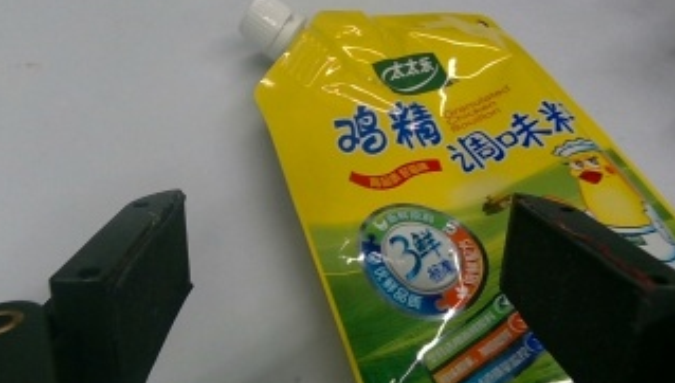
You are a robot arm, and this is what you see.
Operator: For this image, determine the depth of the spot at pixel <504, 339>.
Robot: 132 millimetres or so.
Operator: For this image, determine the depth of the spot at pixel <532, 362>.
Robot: 127 millimetres or so.
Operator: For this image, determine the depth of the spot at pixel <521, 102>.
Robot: 199 millimetres or so.
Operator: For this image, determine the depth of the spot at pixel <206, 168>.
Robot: 168 millimetres or so.
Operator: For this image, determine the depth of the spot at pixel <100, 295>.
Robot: 61 millimetres or so.
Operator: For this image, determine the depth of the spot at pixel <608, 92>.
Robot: 248 millimetres or so.
